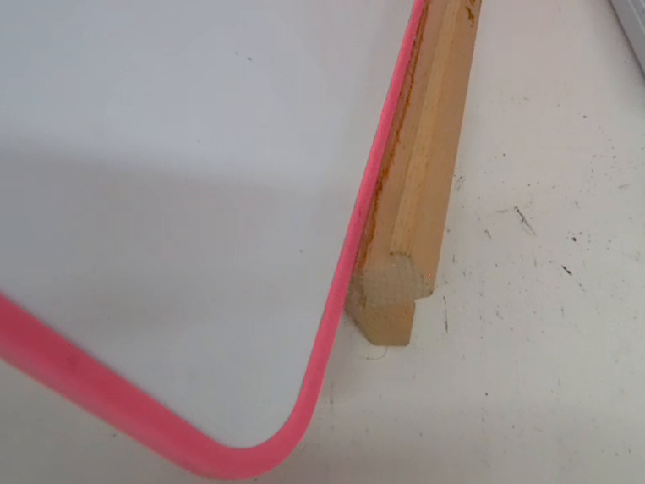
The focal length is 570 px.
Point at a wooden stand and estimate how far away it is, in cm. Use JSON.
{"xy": [396, 269], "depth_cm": 16.0}
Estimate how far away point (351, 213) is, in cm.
16.7
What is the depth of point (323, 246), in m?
0.152
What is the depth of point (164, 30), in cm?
11.6
